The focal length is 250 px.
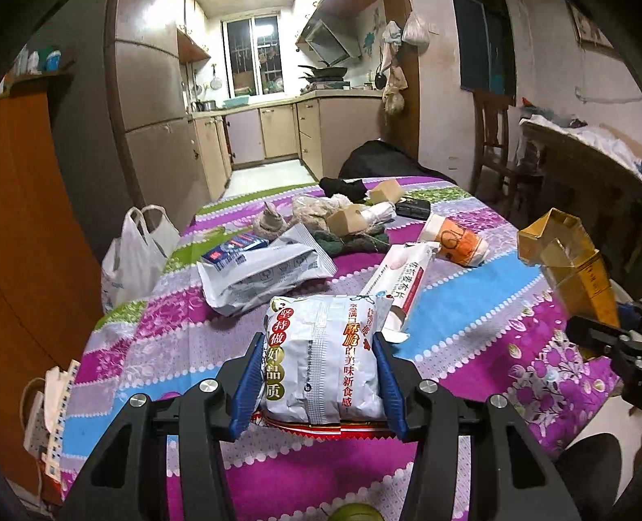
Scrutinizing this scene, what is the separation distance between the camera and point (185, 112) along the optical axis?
93.8cm

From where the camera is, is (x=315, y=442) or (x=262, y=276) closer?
(x=315, y=442)

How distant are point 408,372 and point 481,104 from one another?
1969 mm

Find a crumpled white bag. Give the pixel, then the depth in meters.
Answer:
(263, 273), 0.244 meters

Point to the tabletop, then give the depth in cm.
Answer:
(461, 297), 23.5 cm

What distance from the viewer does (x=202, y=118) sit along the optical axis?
1450 mm

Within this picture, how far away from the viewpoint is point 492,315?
209 millimetres

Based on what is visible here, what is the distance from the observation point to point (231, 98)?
8.888 feet

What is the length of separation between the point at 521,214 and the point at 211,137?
257.3cm

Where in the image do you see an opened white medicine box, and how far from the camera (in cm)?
[401,276], 23.3 cm

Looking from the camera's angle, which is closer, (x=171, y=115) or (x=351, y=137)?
(x=171, y=115)

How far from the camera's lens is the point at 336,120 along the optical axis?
1483 millimetres

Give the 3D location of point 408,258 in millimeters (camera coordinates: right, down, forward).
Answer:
(91, -2, 251)

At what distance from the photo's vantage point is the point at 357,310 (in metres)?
0.111

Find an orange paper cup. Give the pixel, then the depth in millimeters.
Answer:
(458, 240), 272 millimeters

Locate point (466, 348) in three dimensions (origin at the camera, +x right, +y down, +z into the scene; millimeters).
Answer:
(130, 77, 185)

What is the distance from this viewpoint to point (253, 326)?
0.226m

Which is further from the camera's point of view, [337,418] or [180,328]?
[180,328]

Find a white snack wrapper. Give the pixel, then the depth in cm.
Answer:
(321,358), 9.4 cm

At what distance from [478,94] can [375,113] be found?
795mm

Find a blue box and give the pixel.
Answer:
(234, 250)

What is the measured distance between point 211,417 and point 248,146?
319.5 centimetres

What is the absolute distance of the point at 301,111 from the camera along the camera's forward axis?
6.877ft
